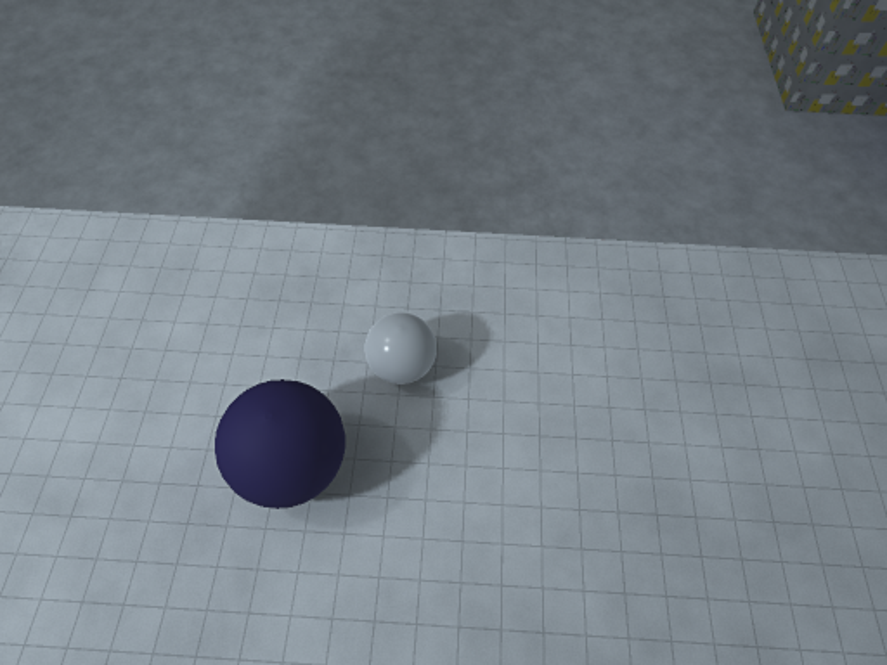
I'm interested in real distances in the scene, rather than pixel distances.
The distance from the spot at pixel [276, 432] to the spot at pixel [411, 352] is 92 mm.
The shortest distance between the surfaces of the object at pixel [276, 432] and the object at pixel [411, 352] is 35 mm.
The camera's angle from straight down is 32 deg.
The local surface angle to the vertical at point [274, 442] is 67 deg.
